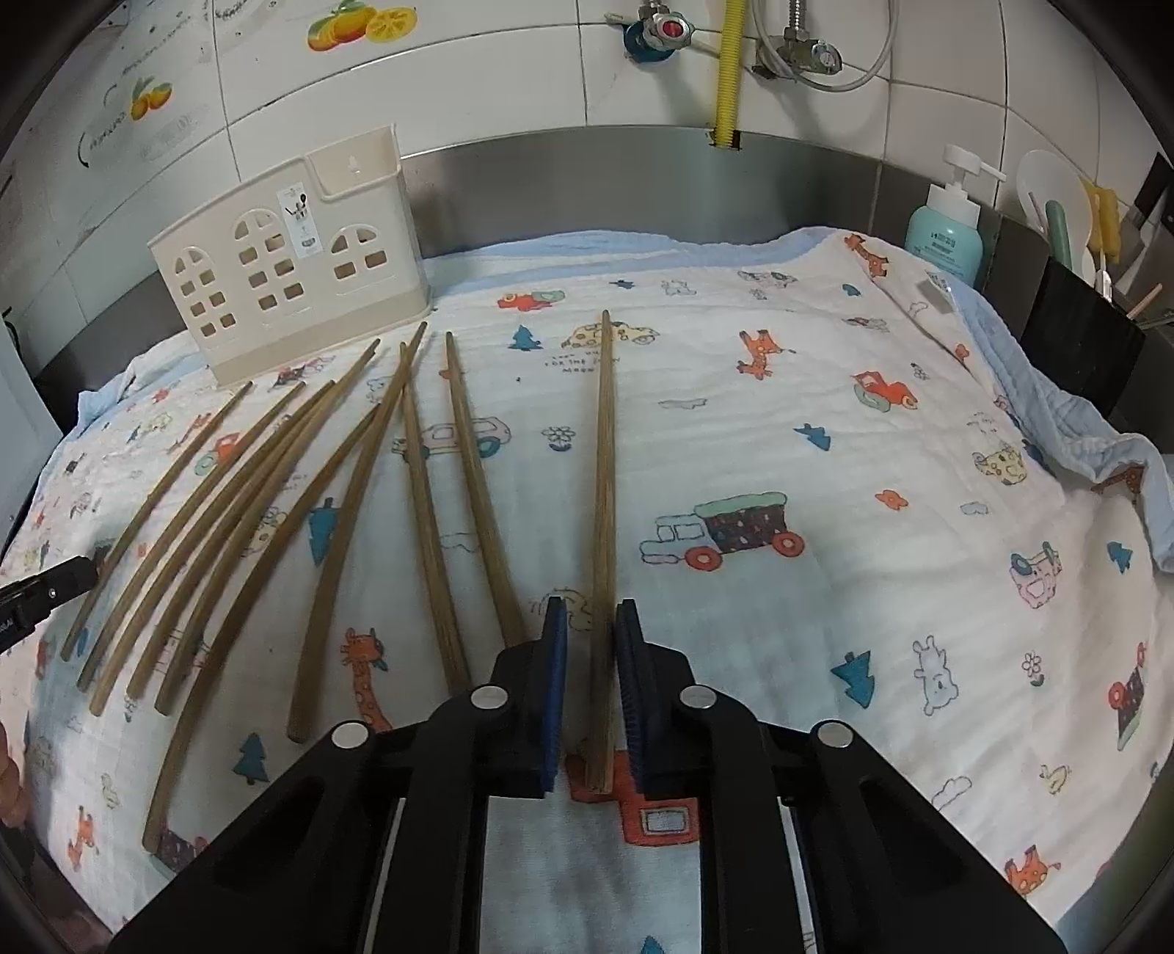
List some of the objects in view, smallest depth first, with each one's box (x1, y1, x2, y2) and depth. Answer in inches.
wooden chopstick: [585, 310, 616, 793]; 4.3 in
wooden chopstick: [287, 323, 426, 743]; 4.5 in
wooden chopstick: [404, 377, 471, 696]; 5.0 in
wooden chopstick: [445, 332, 527, 647]; 5.4 in
white plastic basket: [149, 128, 430, 385]; 8.7 in

